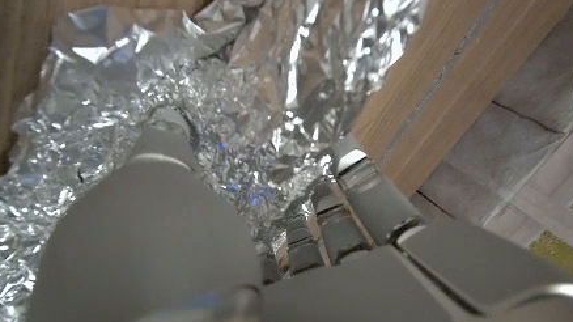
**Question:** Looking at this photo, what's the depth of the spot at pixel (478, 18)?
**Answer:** 31.1 centimeters

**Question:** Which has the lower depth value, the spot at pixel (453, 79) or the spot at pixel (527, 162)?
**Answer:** the spot at pixel (453, 79)

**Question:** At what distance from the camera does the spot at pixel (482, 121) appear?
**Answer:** 53.9 centimeters

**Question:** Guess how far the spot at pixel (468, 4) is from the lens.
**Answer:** 28.3 centimeters

